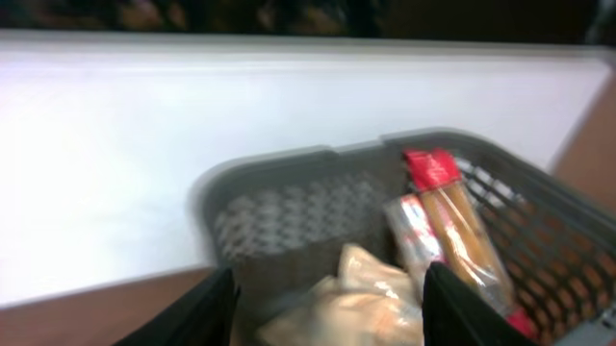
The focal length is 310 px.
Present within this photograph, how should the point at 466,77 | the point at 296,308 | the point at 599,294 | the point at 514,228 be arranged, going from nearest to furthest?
the point at 599,294 → the point at 514,228 → the point at 296,308 → the point at 466,77

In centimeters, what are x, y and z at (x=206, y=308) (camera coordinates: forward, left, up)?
(7.3, 2.4, -3.2)

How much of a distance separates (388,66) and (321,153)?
183 mm

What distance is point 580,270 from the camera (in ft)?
1.212

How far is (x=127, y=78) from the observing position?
1.159 feet

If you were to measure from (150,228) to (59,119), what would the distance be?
197 millimetres

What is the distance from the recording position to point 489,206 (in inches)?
18.44

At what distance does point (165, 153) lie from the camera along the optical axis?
418mm

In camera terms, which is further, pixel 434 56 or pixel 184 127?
pixel 434 56

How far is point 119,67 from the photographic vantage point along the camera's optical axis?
1.133 ft

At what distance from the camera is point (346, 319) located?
41.2 centimetres

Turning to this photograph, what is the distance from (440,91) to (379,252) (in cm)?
29.6

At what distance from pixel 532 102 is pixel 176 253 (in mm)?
733

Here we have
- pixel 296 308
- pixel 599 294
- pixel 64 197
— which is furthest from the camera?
pixel 296 308

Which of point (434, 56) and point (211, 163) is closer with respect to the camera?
point (211, 163)

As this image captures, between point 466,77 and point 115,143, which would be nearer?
point 115,143

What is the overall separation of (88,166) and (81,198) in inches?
2.06

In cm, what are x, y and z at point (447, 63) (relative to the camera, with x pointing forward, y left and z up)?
(50.1, -22.0, 17.7)

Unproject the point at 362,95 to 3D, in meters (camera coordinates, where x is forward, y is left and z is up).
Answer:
(0.477, -0.079, 0.119)

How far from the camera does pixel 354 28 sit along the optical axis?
468mm

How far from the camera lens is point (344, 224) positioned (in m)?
0.479

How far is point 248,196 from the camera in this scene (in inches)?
14.35

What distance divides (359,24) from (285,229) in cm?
32.0
